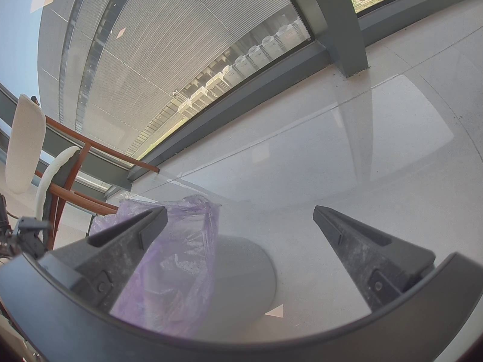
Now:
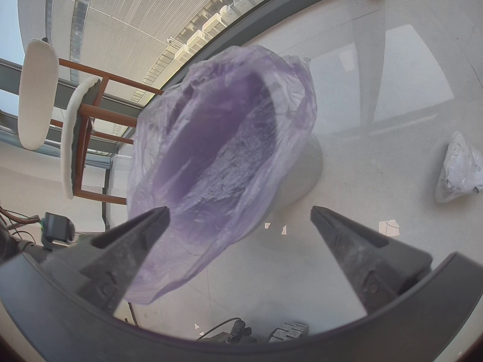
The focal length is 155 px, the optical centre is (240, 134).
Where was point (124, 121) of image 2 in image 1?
[89, 207]
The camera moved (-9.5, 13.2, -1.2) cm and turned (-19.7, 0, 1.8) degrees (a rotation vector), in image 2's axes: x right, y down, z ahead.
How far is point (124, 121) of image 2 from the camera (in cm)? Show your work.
Same point in image 1: (89, 207)
Lens distortion: too large to triangulate
Depth ≈ 35.0 cm
